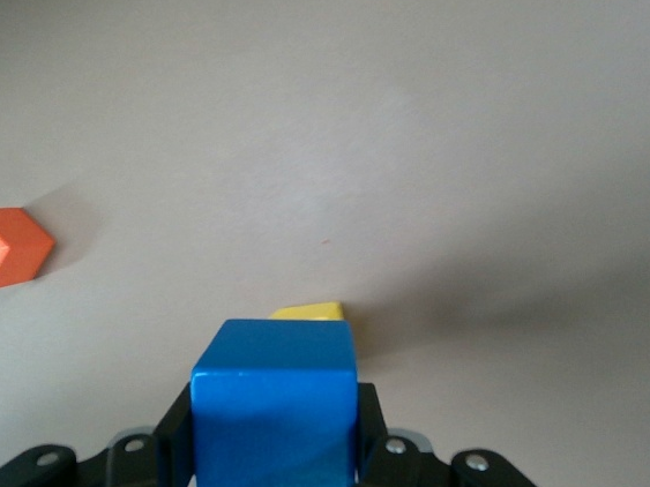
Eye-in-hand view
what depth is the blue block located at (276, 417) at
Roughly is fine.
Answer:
14 cm
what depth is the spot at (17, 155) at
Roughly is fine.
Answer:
39 cm
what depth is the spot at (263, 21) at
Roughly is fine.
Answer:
33 cm
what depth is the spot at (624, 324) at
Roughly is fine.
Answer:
30 cm
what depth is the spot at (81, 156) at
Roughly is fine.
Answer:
37 cm
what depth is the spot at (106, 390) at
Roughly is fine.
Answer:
40 cm
